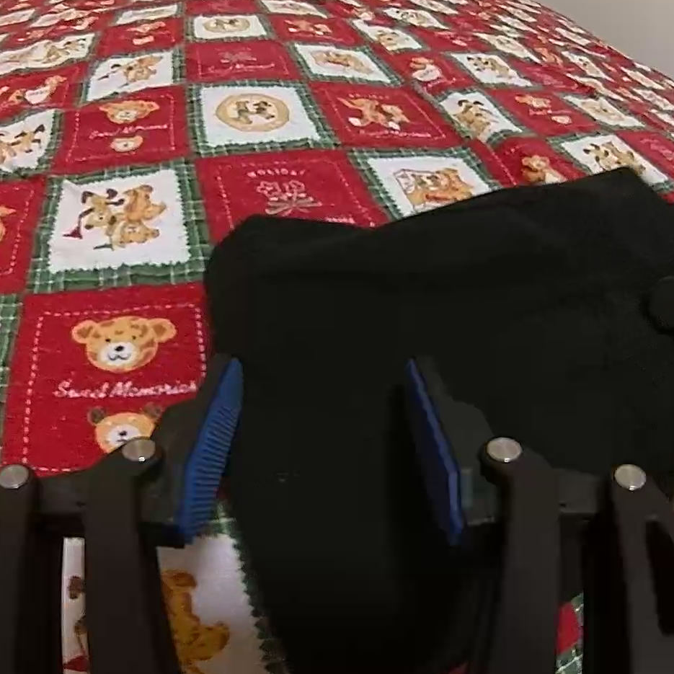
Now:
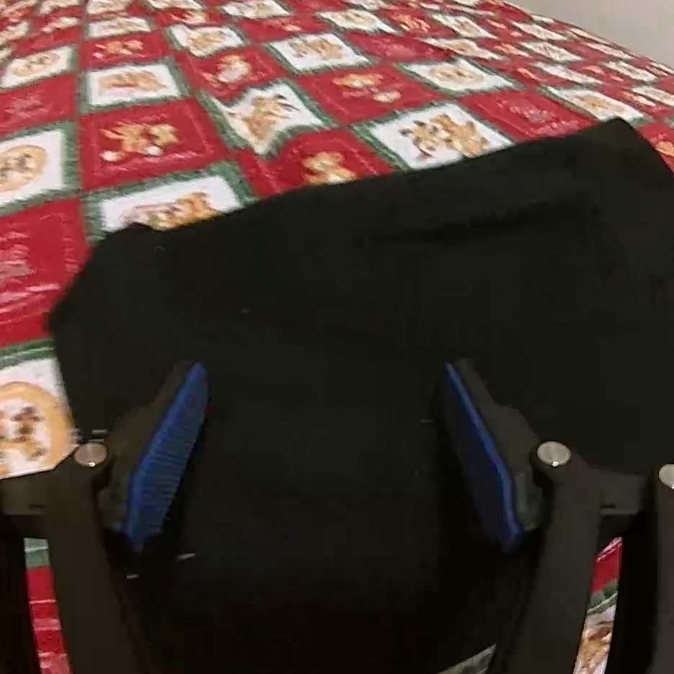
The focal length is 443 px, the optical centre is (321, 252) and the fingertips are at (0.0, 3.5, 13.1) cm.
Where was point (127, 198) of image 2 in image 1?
[389, 160]
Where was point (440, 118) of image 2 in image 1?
[607, 145]
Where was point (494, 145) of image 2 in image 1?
[651, 173]
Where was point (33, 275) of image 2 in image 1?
[321, 207]
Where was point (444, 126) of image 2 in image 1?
[612, 151]
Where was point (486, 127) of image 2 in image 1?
[640, 157]
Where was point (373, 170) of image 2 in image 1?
[576, 176]
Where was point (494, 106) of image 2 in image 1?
[640, 142]
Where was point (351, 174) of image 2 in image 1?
[561, 176]
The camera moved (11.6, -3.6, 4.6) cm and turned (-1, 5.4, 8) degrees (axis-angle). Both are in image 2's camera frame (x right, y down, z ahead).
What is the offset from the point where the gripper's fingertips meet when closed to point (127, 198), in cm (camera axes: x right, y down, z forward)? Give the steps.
Match in image 1: (389, 160)
Lens distortion: too large to triangulate
Estimated depth ≈ 22.7 cm
Right of the camera ≈ -10.7 cm
Down from the camera ≈ -3.0 cm
From the fingertips = (right, down, depth) - fingertips = (-10.7, -3.0, 22.7) - (0.0, 3.5, 13.1) = (-10.7, -6.5, 9.6) cm
Is that point where the fingertips would close? no
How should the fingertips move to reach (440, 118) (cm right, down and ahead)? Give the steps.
Match in image 1: (607, 145)
Lens distortion: too large to triangulate
Estimated depth ≈ 28.3 cm
Right of the camera ≈ 8.0 cm
Down from the camera ≈ -9.1 cm
From the fingertips = (right, down, depth) - fingertips = (8.0, -9.1, 28.3) - (0.0, 3.5, 13.1) = (8.0, -12.6, 15.2) cm
Is that point where the fingertips would close? no
